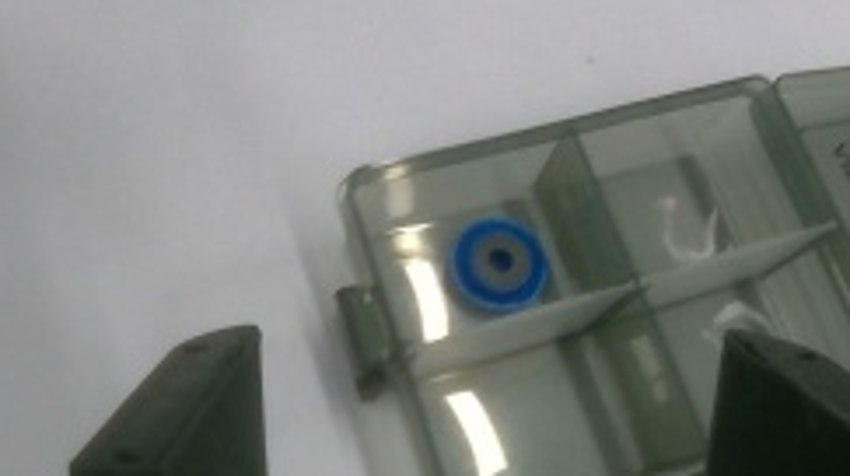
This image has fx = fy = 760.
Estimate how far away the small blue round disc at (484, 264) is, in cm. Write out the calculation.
Real size ≈ 2.9 cm
Opposite edges: (449, 264), (543, 264)
Size in the image = 543 − 449 = 94 px
Depth = focal length × real size / size in the image = 760 × 2.9 / 94 = 23.4 cm
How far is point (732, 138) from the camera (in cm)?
25.0
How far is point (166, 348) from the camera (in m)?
0.214
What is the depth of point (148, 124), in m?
0.233
